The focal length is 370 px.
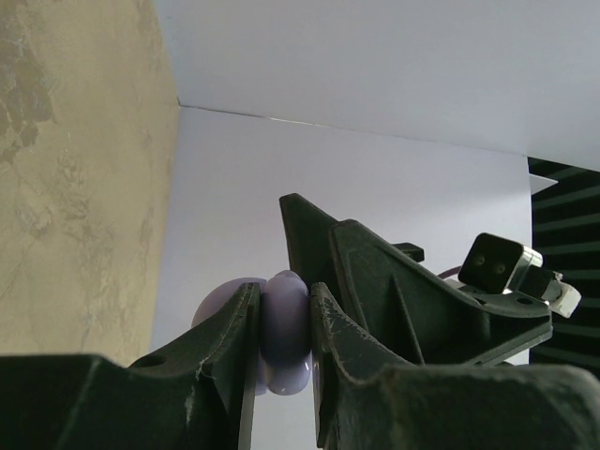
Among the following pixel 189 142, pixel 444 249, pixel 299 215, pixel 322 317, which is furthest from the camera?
pixel 444 249

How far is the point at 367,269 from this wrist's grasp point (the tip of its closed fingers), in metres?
0.037

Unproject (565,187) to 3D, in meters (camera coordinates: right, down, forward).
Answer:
(1.488, -0.229, 2.055)

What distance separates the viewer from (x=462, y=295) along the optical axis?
0.170 metres

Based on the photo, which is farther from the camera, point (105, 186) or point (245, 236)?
point (245, 236)

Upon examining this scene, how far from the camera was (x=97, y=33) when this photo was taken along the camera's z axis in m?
0.322

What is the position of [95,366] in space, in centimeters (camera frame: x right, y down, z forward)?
(-1.9, 1.3, 3.3)

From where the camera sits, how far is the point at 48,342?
0.934 feet

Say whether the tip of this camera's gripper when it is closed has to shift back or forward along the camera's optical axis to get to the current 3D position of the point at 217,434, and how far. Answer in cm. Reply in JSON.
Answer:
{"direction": "back", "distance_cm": 7.9}

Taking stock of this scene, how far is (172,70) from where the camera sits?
2.227 ft

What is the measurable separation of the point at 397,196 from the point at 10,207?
0.791 m

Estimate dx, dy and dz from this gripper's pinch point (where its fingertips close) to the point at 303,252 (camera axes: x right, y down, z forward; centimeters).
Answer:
(0.7, -0.9, 8.9)

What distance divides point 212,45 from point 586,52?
24.49 inches

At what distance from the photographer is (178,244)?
753 mm

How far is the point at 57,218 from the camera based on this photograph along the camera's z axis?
0.282 metres

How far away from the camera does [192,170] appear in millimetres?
791

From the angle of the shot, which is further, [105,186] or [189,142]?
[189,142]

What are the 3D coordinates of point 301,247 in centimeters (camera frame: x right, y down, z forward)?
(-0.2, 1.2, 23.6)

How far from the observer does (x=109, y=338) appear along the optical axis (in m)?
0.439

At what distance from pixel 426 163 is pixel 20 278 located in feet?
2.869

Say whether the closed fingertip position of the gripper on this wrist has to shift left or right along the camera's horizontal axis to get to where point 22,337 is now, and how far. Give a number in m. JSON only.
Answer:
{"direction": "left", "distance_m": 0.186}

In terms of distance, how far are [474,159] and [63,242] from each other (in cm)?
94.9

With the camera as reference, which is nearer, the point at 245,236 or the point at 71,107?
the point at 71,107

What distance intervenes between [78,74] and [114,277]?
0.791 ft

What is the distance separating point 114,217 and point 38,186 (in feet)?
0.573

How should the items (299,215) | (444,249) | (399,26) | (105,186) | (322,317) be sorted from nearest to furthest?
(322,317) → (299,215) → (105,186) → (399,26) → (444,249)

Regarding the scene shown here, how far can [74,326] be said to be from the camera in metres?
0.334
